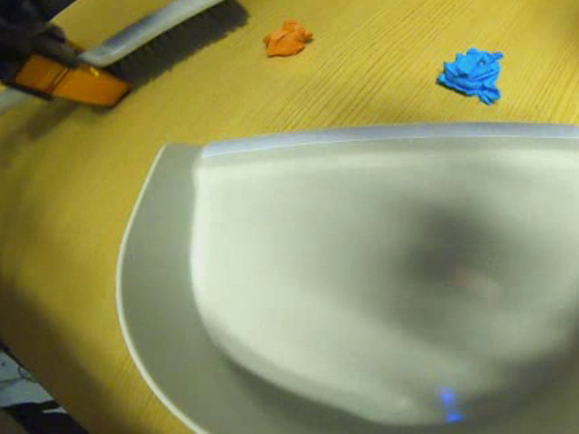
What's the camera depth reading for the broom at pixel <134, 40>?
Approx. 306 mm.
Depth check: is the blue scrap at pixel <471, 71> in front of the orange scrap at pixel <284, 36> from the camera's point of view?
Yes.
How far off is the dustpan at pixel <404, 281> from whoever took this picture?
Approx. 154 mm.
